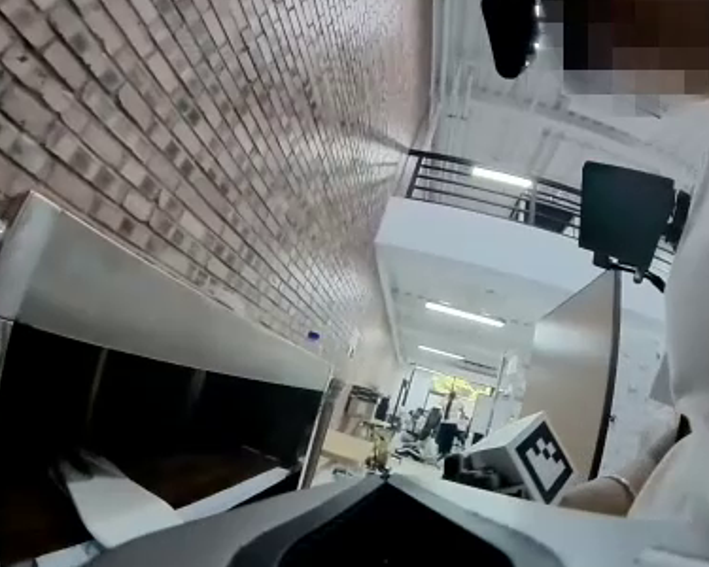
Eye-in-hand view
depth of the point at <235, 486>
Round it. Along the camera's viewing axis, the point at <235, 486> is 46 cm out.
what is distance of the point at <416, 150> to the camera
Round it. The point at <416, 150> is at a depth of 349 cm.
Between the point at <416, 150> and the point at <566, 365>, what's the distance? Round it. From the point at <416, 150> to the point at <566, 365> it is 314 cm.
